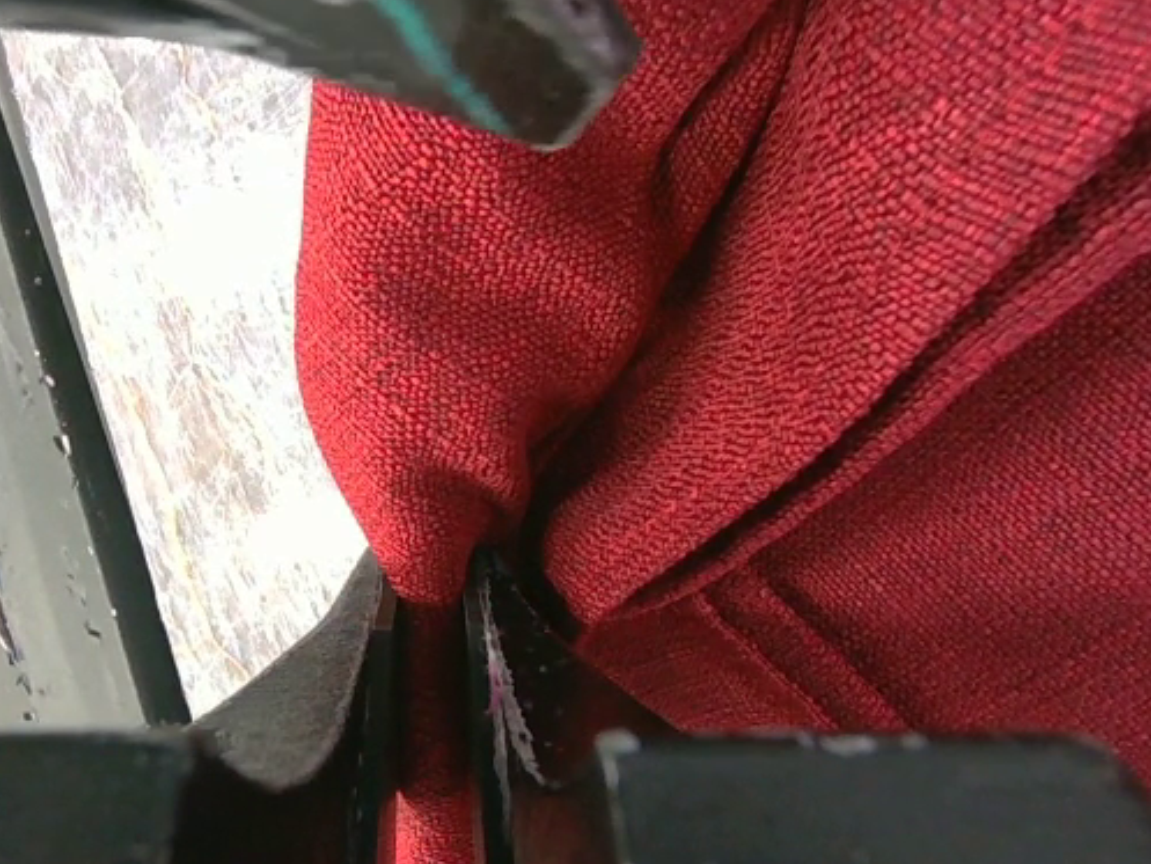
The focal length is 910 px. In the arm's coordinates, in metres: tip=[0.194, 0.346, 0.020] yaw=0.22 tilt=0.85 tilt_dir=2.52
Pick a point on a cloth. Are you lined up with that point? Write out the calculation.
Cloth: pixel (800, 364)
Spot straight below the gripper: (474, 552)
Offset right in the picture ≈ 0.055 m
Offset up in the picture ≈ 0.042 m
Picture right, in the arm's axes = (cos(yaw), sin(yaw)) = (cos(0.22), sin(0.22)) = (0.976, 0.218)
Picture up, in the arm's axes = (-sin(yaw), cos(yaw)) = (-0.218, 0.976)
Move = offset right × picture right + offset up × picture up = 0.055 × (0.976, 0.218) + 0.042 × (-0.218, 0.976) = (0.045, 0.053) m
Goal = tip + move = (0.194, 0.346) + (0.045, 0.053) = (0.239, 0.399) m
Length of the move = √(0.045² + 0.053²) = 0.070 m
Lined up (within 0.02 m)? 0.070 ≥ 0.02, so no
